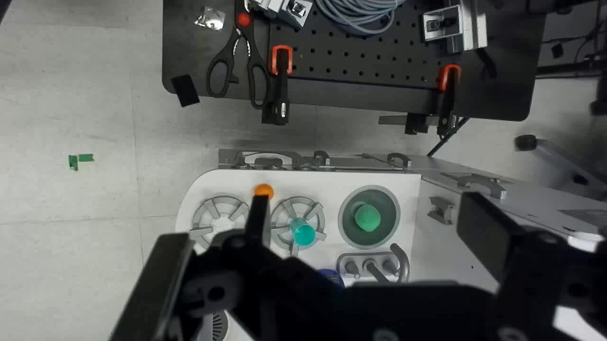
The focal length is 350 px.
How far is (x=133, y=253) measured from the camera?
1.384 meters

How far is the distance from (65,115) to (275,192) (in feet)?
2.961

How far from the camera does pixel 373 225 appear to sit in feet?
2.824

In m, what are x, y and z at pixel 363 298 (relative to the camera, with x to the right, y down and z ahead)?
(0.014, 0.030, 0.083)

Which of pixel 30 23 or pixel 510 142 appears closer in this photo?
pixel 30 23

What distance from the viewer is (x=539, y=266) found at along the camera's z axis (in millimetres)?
95

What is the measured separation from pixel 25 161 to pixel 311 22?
117.2 centimetres

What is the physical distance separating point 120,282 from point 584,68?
2.127 meters

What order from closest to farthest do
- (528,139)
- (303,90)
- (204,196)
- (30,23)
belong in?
(303,90) → (204,196) → (30,23) → (528,139)

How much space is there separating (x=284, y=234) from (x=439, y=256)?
0.364 metres

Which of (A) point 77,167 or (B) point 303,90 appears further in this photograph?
(A) point 77,167

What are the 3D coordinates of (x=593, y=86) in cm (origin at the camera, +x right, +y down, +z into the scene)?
(148.3, -43.7, 178.9)

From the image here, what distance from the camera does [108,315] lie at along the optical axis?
1414 mm

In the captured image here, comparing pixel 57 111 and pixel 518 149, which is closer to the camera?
pixel 57 111

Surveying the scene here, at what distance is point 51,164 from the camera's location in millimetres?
1235

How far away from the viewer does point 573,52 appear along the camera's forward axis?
1508 millimetres

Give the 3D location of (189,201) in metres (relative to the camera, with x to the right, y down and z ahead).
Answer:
(-0.251, 0.066, 0.762)

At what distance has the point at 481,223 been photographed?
0.468 feet

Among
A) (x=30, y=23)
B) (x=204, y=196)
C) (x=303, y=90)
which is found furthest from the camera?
(x=30, y=23)

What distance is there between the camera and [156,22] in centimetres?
122.5

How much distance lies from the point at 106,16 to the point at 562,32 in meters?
1.820

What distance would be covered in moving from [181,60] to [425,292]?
0.597 meters

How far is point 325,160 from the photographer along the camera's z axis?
919 millimetres
